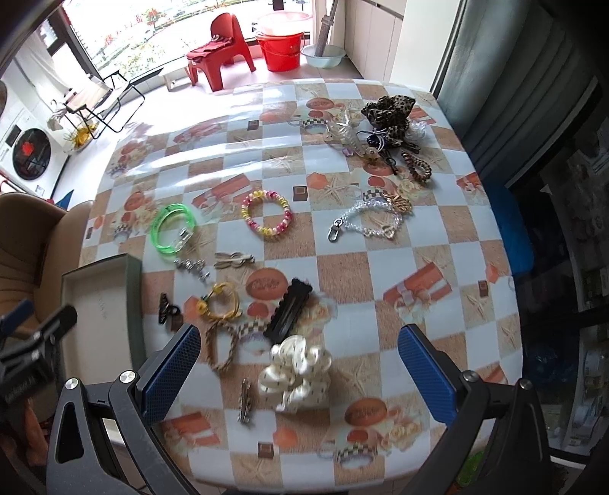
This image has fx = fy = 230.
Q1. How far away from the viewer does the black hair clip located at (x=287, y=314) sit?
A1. ~10.7 inches.

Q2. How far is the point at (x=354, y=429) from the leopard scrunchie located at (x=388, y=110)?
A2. ~19.1 inches.

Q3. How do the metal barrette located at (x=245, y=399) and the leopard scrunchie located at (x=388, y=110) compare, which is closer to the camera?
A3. The metal barrette.

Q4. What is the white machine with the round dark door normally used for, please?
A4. Washing clothes

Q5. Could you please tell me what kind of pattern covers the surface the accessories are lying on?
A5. Brown and white checks with printed pictures

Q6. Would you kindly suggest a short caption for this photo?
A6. Hair accessories and bracelets spread across a table

